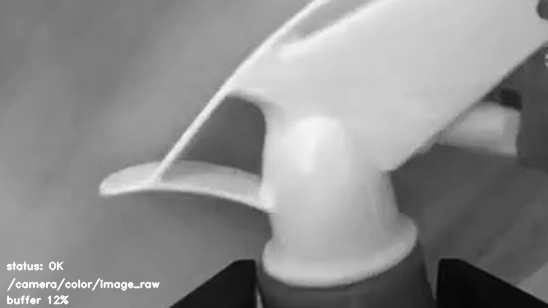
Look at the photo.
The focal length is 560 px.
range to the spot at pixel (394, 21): 0.08 meters
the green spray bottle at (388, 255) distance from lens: 0.09 meters
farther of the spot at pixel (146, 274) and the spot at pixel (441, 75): the spot at pixel (146, 274)
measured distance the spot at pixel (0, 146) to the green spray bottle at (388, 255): 0.07 meters
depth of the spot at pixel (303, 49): 0.08 meters
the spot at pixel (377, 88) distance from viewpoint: 0.08 meters
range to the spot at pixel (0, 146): 0.10 meters
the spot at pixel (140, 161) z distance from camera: 0.11 meters
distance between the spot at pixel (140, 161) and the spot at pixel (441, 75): 0.06 meters
